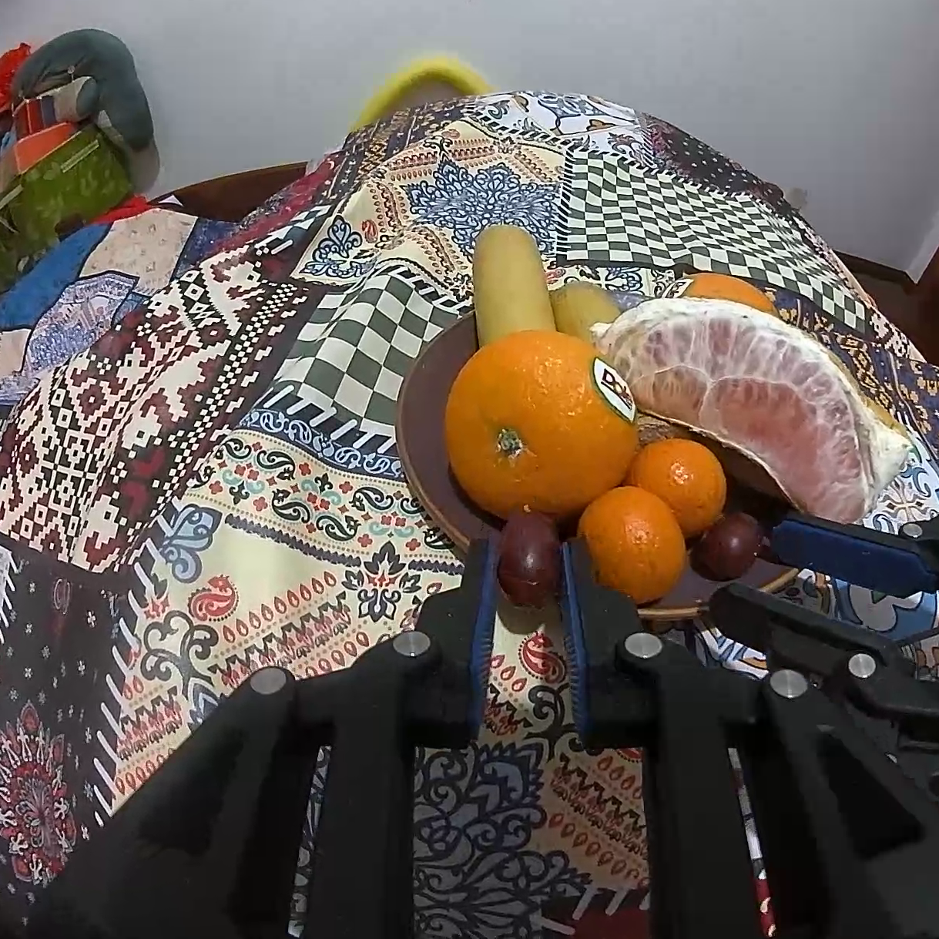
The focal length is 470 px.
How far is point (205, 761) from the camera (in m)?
0.043
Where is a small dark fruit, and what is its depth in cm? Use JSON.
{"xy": [531, 561], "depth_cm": 11.5}
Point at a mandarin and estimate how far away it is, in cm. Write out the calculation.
Position in the image: (539, 422)
Edges: (444, 424), (634, 424)
Size in the image = 634 - 444 = 190 px
Actual size ≈ 5.6 cm
Depth = focal length · actual size / size in the image = 470 · 5.6 / 190 = 13.9 cm
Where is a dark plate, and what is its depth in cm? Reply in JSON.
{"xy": [424, 394], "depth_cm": 19.0}
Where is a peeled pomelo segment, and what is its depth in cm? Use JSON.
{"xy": [727, 370], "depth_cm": 14.6}
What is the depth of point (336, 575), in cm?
14.2
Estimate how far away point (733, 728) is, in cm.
6.0
